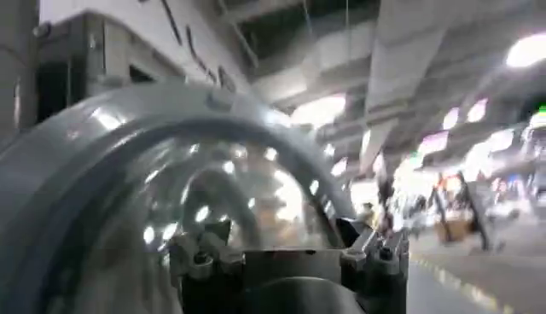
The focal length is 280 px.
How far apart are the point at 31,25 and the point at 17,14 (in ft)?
0.057

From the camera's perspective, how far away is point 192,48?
9.984ft

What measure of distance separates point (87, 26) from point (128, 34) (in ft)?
0.271

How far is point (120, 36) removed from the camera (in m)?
0.525

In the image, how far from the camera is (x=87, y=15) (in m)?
0.471

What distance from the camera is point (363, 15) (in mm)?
5036

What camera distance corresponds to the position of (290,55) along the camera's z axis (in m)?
5.296

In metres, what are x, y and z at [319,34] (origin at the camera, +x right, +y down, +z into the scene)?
(0.855, -2.359, 5.254)

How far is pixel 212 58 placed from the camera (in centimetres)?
358.4

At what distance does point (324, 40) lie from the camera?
5.357 metres

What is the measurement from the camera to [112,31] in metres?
0.506

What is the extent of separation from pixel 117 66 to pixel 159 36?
2.226 m

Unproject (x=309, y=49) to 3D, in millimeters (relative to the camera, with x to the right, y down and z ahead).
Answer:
(661, -2080, 5243)

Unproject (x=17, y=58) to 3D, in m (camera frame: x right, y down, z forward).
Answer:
(-0.301, -0.120, 0.330)

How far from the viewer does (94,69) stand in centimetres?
46.7

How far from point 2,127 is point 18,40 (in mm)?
114
